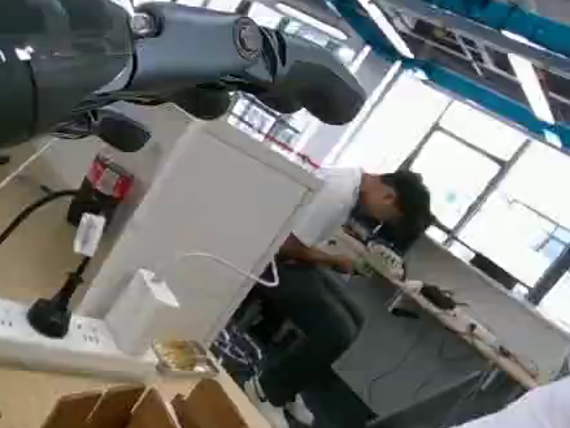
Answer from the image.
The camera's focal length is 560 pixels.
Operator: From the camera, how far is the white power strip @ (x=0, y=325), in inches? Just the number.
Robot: 15.3
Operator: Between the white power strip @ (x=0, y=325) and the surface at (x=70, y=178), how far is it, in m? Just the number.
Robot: 0.484
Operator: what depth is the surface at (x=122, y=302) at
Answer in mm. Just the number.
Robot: 512
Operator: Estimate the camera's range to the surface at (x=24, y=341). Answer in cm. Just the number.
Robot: 39.3
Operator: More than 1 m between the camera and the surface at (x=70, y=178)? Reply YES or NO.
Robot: NO.
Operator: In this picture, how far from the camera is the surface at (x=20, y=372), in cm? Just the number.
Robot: 39.0
